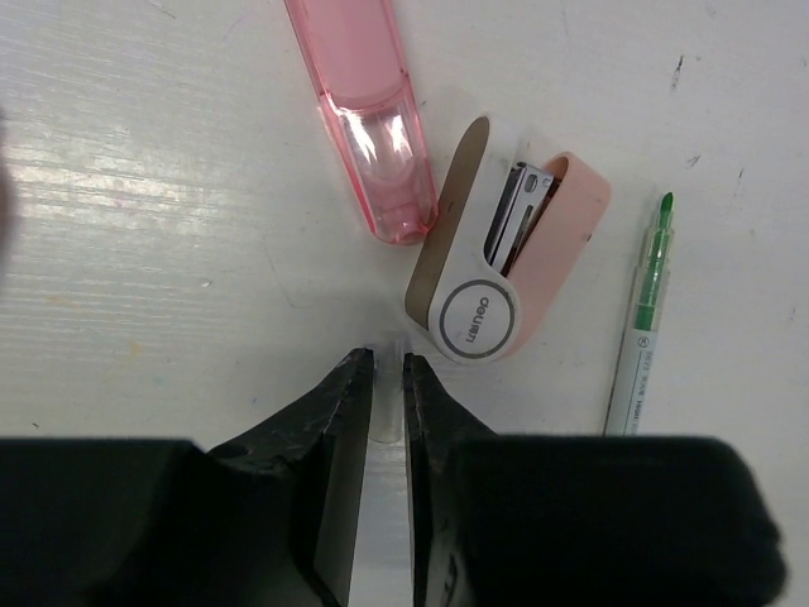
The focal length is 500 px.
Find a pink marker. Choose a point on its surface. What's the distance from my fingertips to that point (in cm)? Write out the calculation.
Where the fingertips would meet: pixel (384, 363), depth ≈ 14.9 cm
Pink marker: pixel (349, 43), depth ≈ 12.6 cm
Ahead = object depth − fingertip depth = 12.6 − 14.9 = -2.3 cm
Right of the fingertips ≈ -0.8 cm
Down from the fingertips ≈ -8.4 cm
Straight-line distance = √(ahead² + right² + down²) = √((-2.3)² + (-0.8)² + (-8.4)²) = 8.7 cm
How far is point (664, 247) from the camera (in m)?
0.163
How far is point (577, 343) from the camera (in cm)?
16.6
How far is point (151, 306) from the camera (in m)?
0.136
